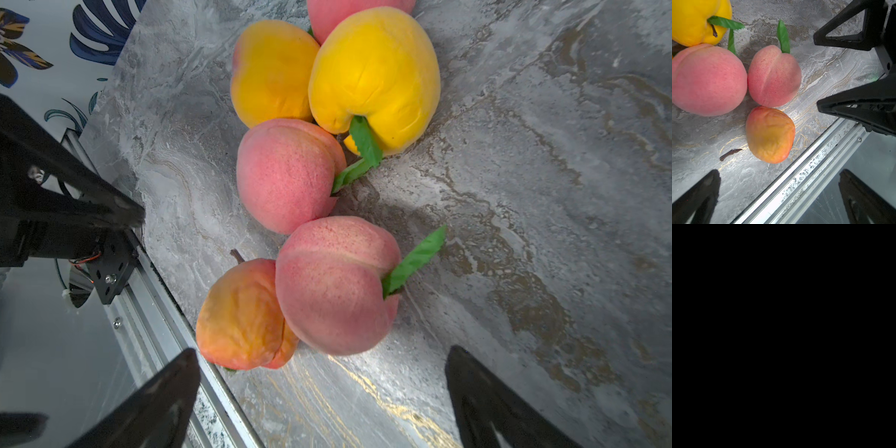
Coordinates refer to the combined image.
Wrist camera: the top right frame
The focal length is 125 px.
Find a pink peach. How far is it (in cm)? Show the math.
Pixel: (774, 75)
Edges: (759, 104), (787, 53)
Span in pixels = √((787 − 759)² + (104 − 53)²) = 58 px
Physical span ≈ 6.9 cm
Depth = focal length × physical span ÷ span in pixels = 125 × 6.9 ÷ 58 = 14.9 cm
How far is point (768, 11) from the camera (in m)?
0.21
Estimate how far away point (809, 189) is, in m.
0.25
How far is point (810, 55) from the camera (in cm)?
24.5
